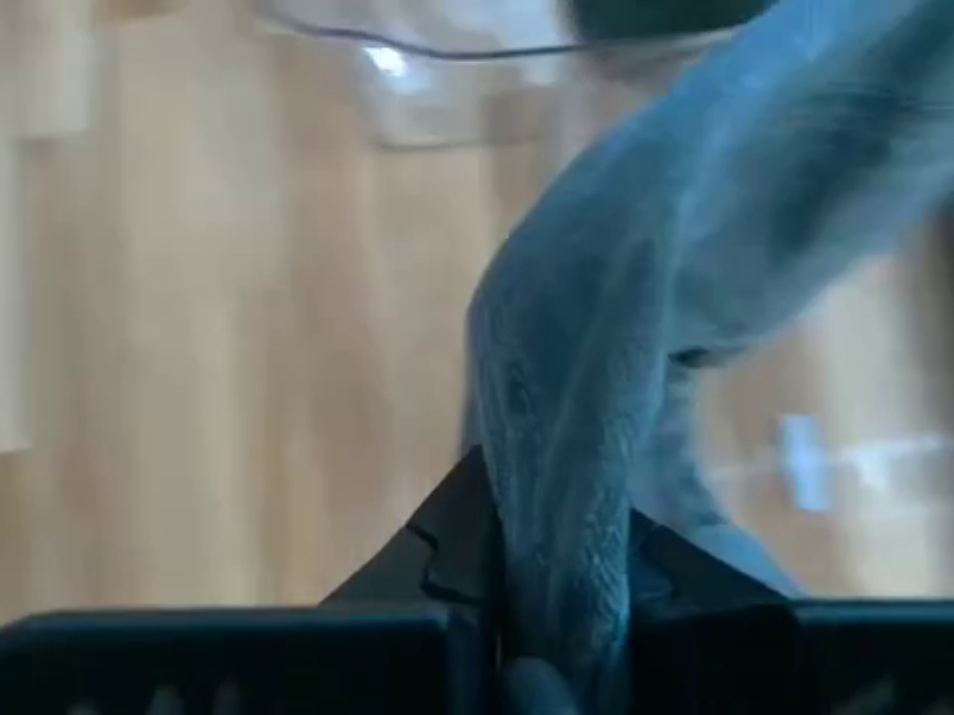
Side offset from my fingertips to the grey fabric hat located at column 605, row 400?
Right: 0.2 in
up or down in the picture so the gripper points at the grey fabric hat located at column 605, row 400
Up
